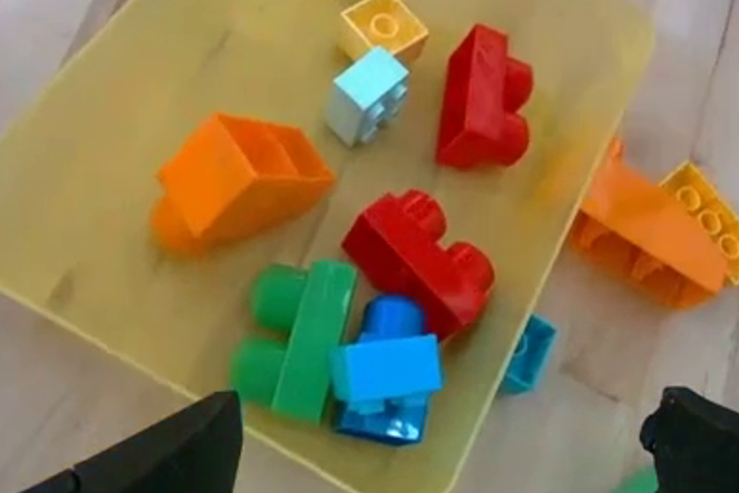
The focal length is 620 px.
### If you walked around to the far side and faced the camera, would the orange block at column 243, row 178 be on your right or left relative to the blue block at column 371, row 86? Return JSON.
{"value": "right"}

### Dragging a cursor across the photo from the right edge to the left edge, which would it pass first, the blue block at column 371, row 86 or the orange block at column 243, row 178? Return JSON.
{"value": "the blue block"}

### If the gripper's shell got scuffed by the green block at column 298, row 299, which side, right or left in the camera's view, would the scuff least likely be on? Return JSON.
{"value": "right"}

### If someone said the red block at column 417, row 270 is to the right of the green block at column 298, row 299 in this photo, would they be wrong? Return JSON.
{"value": "no"}

